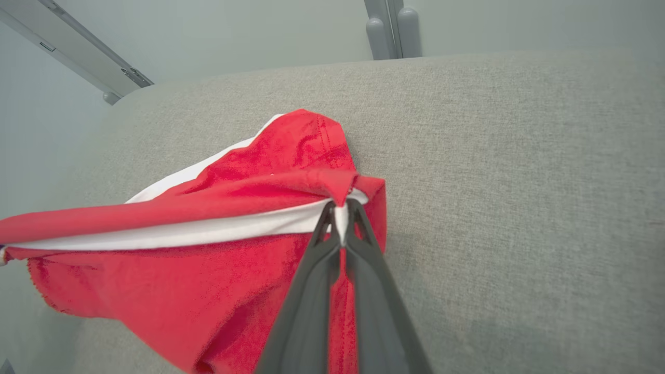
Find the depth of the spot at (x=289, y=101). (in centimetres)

Looks like 28.1 centimetres.

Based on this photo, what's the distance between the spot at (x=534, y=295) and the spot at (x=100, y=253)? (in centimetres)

The distance is about 28.7 centimetres.

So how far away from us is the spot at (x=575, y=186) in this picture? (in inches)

Its depth is about 5.9 inches.

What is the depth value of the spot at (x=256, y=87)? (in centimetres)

I'd estimate 32.3 centimetres.

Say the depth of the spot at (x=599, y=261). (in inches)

That's 5.1 inches.

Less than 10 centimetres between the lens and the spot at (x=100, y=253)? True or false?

false

